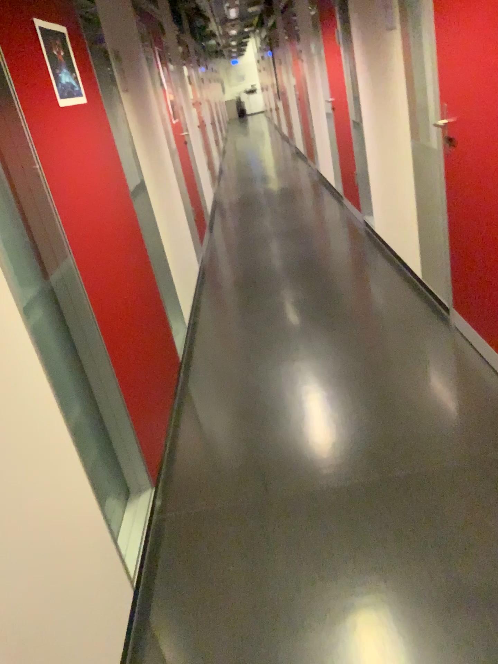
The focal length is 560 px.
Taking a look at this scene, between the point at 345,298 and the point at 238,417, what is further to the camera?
the point at 345,298

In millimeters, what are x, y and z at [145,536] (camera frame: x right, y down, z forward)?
(-361, 747, 1955)

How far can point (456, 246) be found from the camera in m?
2.58

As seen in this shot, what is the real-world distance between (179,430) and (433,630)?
143 centimetres

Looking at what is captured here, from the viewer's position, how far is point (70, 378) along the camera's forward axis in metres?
1.72

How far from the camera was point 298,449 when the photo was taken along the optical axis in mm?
2295

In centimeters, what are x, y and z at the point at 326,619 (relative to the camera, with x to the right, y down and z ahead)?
(22, 83, 156)

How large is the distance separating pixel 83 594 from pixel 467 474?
133 centimetres

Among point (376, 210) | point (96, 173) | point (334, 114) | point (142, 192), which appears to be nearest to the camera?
point (96, 173)

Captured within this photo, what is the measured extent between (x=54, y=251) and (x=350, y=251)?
3169 mm

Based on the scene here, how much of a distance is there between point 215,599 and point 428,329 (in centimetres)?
189

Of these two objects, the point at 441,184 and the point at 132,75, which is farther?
the point at 132,75

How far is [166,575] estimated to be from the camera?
1827 mm

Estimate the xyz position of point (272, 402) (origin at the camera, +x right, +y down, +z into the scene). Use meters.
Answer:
(0.12, 0.37, 2.67)

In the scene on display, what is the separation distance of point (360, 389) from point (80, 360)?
1.33 meters

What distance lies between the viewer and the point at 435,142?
8.45 ft

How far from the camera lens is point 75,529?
1.40 metres

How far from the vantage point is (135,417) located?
216cm

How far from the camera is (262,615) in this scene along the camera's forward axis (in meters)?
1.62

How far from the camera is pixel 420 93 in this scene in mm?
2570

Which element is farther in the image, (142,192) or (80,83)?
(142,192)

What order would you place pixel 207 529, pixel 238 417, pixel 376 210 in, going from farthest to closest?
1. pixel 376 210
2. pixel 238 417
3. pixel 207 529

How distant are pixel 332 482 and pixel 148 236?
174cm
